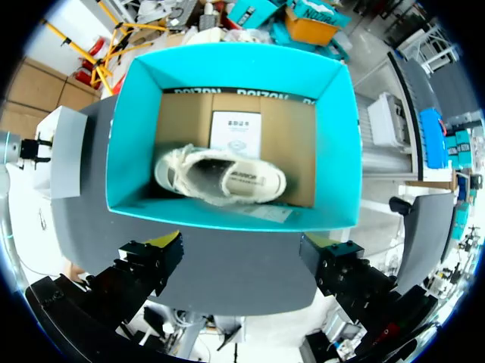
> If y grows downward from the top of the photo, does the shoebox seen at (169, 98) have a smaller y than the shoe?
yes
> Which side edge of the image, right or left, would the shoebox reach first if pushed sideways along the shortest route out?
left
